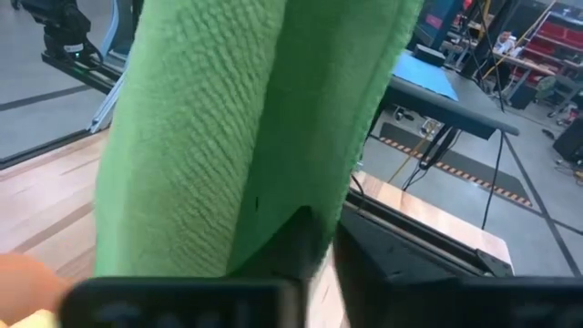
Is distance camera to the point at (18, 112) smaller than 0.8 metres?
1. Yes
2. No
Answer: 2.
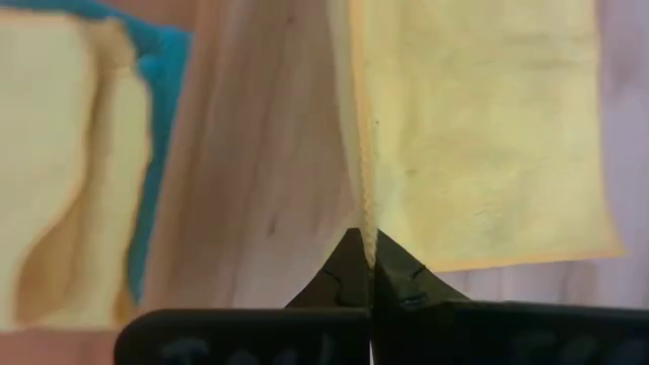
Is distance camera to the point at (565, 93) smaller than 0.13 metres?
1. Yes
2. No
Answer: 2.
